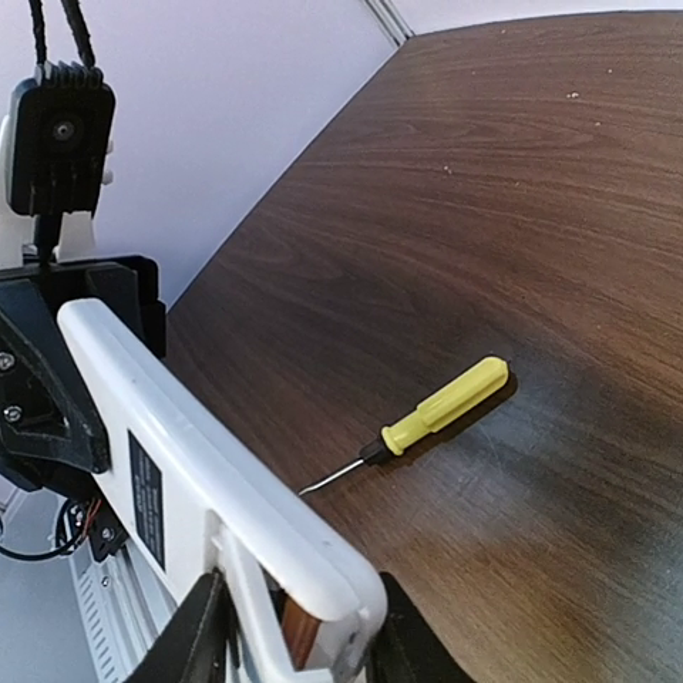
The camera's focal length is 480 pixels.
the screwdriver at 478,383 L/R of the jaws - right
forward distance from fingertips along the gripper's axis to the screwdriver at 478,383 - 16.0 centimeters
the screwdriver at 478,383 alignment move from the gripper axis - 10.3 centimeters to the right, 3.7 centimeters down
